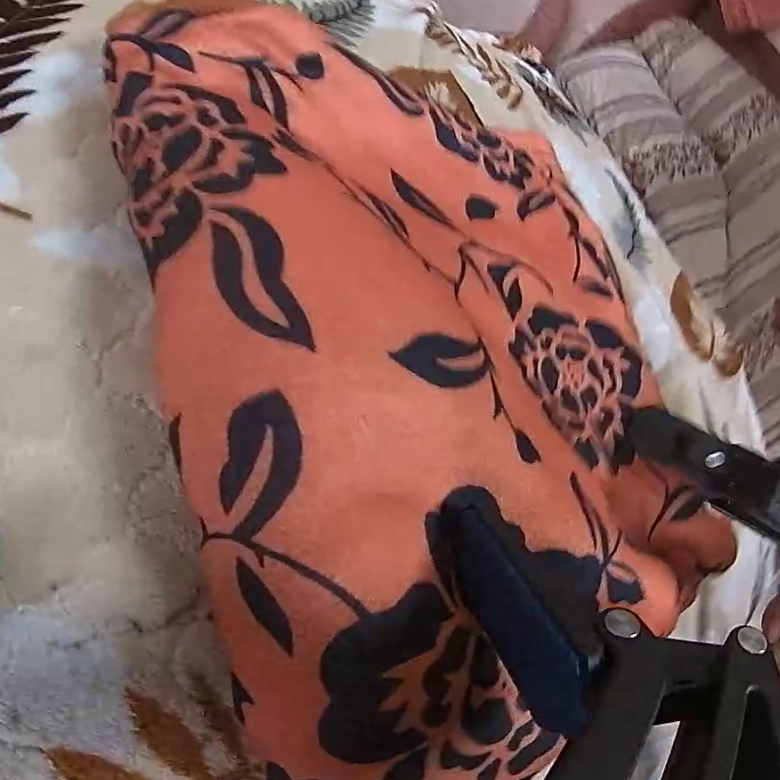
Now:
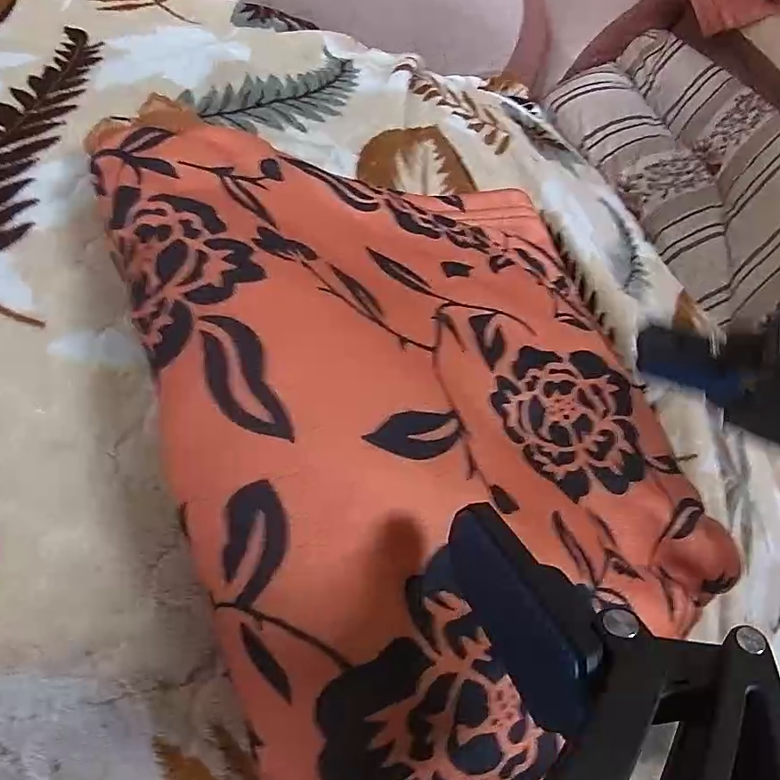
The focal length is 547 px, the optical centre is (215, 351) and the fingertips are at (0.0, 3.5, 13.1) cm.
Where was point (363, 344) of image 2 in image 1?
[389, 256]
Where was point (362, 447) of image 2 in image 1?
[388, 364]
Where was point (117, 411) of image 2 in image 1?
[105, 316]
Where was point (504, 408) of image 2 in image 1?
[522, 360]
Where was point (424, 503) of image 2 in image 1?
[450, 437]
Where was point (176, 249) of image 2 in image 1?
[189, 137]
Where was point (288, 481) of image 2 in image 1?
[304, 393]
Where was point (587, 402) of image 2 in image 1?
[596, 374]
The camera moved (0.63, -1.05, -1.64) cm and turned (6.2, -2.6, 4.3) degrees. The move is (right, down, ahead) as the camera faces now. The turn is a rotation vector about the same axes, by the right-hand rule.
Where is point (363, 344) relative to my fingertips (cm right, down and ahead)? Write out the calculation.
In image 1: (389, 256)
Lens distortion: small
Corrected for the turn = (389, 256) rotated by (-6.2, 2.6, -4.3) degrees = (409, 301)
Shift in x = 409 - 363 = 46 px
Pixels from centre = 409 - 215 = 194 px
Depth = (focal length · move right - pixels from centre · move ahead) / shift = (547 · 0.63 - 194 · (-1.64)) / 46 = (344.61 - (-318.16)) / 46 = 662.77 / 46 = 14.4 cm
Right of the camera = (x - centre x) · depth / focal length = (363 - 215) · 14.4 / 547 = 3.9 cm
Down from the camera = (y - centre y) · depth / focal length = (344 - 351) · 14.4 / 547 = -0.2 cm
Offset = (right, down, depth) - fingertips = (3.9, -0.2, 14.4) - (0.0, 3.5, 13.1) = (3.9, -3.7, 1.3) cm
Between the fingers? no
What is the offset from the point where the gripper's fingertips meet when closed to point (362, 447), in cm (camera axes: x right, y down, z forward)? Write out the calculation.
In image 1: (388, 364)
Lens distortion: small
Corrected for the turn = (388, 364) rotated by (-6.2, 2.6, -4.3) degrees = (420, 410)
Shift in x = 420 - 362 = 58 px
Pixels from centre = 420 - 215 = 205 px
Depth = (focal length · move right - pixels from centre · move ahead) / shift = (547 · 0.63 - 205 · (-1.64)) / 58 = (344.61 - (-336.2)) / 58 = 680.81 / 58 = 11.7 cm
Right of the camera ≈ 3.3 cm
Down from the camera ≈ 2.1 cm
Offset = (right, down, depth) - fingertips = (3.3, 2.1, 11.7) - (0.0, 3.5, 13.1) = (3.3, -1.4, -1.4) cm
Between the fingers? maybe
